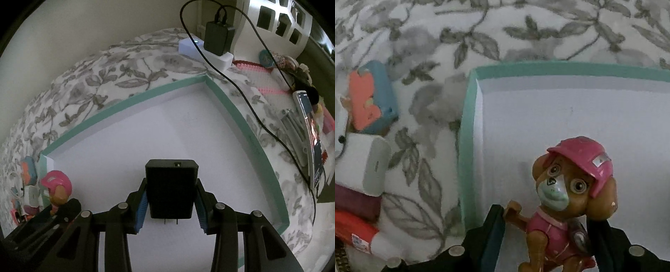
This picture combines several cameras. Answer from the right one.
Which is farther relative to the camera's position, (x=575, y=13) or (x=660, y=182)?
(x=575, y=13)

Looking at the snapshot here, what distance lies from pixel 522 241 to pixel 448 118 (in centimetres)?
10.3

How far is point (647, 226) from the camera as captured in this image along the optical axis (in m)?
0.119

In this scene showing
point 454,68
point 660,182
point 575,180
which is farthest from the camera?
point 454,68

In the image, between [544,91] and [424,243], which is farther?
[544,91]

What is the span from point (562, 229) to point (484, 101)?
105 mm

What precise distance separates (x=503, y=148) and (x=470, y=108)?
3.6 centimetres

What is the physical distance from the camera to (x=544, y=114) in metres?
0.152

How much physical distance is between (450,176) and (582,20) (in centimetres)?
18.9

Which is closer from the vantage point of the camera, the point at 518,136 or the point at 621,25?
the point at 518,136

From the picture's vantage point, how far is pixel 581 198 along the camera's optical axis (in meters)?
0.089

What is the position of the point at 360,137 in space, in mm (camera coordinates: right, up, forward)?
(-107, 1, 136)

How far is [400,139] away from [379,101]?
1.42 inches

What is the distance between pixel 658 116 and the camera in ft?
0.475

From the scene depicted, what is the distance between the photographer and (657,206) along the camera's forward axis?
0.123m

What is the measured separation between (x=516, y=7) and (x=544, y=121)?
0.126 m

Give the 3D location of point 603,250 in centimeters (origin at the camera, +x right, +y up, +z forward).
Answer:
(4.1, -4.8, 7.3)

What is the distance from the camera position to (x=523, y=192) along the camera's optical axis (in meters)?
0.136

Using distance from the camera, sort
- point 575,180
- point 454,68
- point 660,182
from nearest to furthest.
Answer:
1. point 575,180
2. point 660,182
3. point 454,68

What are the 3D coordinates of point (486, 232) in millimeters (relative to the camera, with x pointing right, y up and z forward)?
(-9, -44, 92)

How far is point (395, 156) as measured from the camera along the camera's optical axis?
15.6 cm

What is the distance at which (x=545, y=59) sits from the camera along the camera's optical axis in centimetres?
17.4

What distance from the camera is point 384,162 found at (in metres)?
0.149
